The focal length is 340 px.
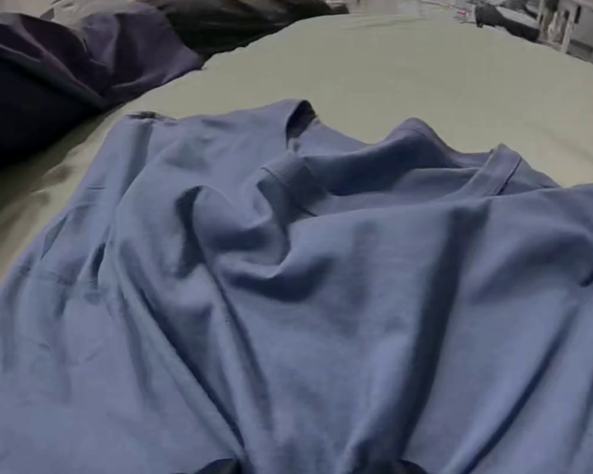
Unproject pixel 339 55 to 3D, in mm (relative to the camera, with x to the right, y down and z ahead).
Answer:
(54, -250, 424)

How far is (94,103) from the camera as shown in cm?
38.1

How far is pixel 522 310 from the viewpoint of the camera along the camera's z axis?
0.151 m

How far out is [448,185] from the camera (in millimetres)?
227

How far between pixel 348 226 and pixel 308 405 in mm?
94

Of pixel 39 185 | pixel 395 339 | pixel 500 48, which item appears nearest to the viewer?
pixel 395 339

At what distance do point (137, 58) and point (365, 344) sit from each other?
0.494 meters

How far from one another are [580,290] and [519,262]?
0.047 m

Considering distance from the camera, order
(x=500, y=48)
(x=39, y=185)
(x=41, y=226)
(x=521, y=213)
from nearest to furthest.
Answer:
1. (x=521, y=213)
2. (x=41, y=226)
3. (x=39, y=185)
4. (x=500, y=48)

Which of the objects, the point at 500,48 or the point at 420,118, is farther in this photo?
the point at 500,48

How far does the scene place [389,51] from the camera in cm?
43.7

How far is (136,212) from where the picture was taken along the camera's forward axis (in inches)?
8.14

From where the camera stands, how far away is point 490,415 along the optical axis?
11.9 centimetres

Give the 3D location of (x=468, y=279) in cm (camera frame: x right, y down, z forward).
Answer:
(9.2, 1.9, 16.5)

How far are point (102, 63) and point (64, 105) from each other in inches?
2.90

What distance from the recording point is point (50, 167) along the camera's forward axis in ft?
1.023

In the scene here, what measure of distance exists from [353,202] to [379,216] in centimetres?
4.7

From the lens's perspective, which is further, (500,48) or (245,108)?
(500,48)

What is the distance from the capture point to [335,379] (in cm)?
13.7

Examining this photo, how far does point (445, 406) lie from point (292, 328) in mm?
82

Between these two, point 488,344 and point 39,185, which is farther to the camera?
point 39,185

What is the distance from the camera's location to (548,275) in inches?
6.31

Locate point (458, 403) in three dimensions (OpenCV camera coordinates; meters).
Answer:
(0.074, 0.073, 0.128)
